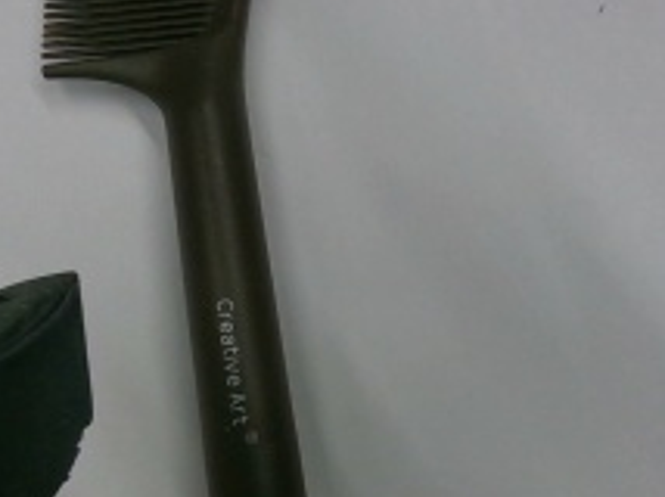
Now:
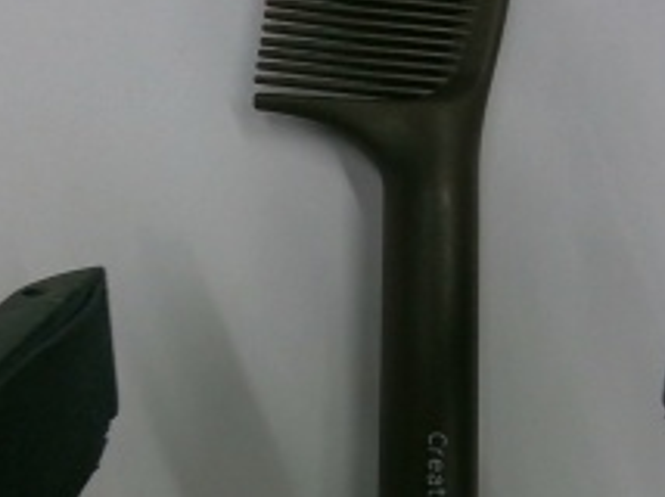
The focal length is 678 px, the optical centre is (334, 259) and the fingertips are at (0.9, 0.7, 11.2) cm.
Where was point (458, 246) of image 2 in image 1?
[227, 151]
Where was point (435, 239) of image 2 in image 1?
[206, 147]
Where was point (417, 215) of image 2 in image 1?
[192, 133]
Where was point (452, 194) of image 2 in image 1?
[215, 105]
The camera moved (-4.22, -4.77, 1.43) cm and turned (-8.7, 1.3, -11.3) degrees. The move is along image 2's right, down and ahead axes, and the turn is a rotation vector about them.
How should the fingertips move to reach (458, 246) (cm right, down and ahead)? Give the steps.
Match in image 1: (227, 151)
Lens distortion: small
Without the rotation = (227, 151) rotated by (8.7, -1.3, 11.3) degrees = (241, 20)
Disparity in y = 20 - 246 = -226 px
Pixels from centre = 20 - 259 = -239 px
Depth = (focal length * move down - pixels from centre * move ahead) / disparity = (678 * (-4.77) - (-239) * 1.43) / (-226) = (-3234.06 - (-341.77)) / (-226) = -2892.29 / (-226) = 12.8 cm
Right of the camera = (x - centre x) * depth / focal length = (458 - 334) * 12.8 / 678 = 2.3 cm
Down from the camera = (y - centre y) * depth / focal length = (246 - 259) * 12.8 / 678 = -0.2 cm
Offset = (right, down, depth) - fingertips = (2.3, -0.2, 12.8) - (0.9, 0.7, 11.2) = (1.4, -0.9, 1.6) cm
Between the fingers? no
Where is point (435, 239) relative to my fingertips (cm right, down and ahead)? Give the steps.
Match in image 1: (206, 147)
Lens distortion: small
Without the rotation = (206, 147) rotated by (8.7, -1.3, 11.3) degrees = (221, 12)
Disparity in y = 12 - 239 = -227 px
Pixels from centre = 12 - 259 = -247 px
Depth = (focal length * move down - pixels from centre * move ahead) / disparity = (678 * (-4.77) - (-247) * 1.43) / (-227) = (-3234.06 - (-353.21)) / (-227) = -2880.85 / (-227) = 12.7 cm
Right of the camera = (x - centre x) * depth / focal length = (435 - 334) * 12.7 / 678 = 1.9 cm
Down from the camera = (y - centre y) * depth / focal length = (239 - 259) * 12.7 / 678 = -0.4 cm
Offset = (right, down, depth) - fingertips = (1.9, -0.4, 12.7) - (0.9, 0.7, 11.2) = (1.0, -1.1, 1.5) cm
Between the fingers? no
